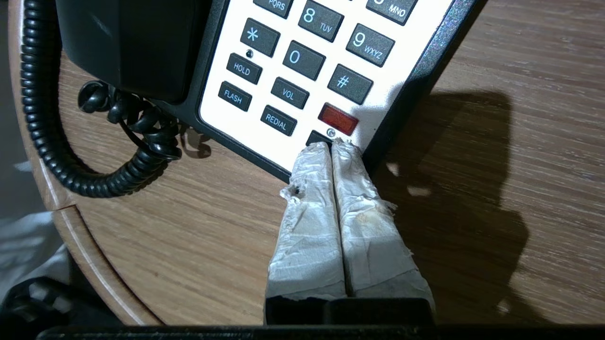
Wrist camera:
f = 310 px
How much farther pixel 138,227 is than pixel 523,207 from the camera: 6 cm.
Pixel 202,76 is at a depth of 12 cm.
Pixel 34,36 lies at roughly 17 cm from the camera.
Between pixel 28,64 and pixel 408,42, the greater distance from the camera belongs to pixel 28,64.
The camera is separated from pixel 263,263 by 17 cm.
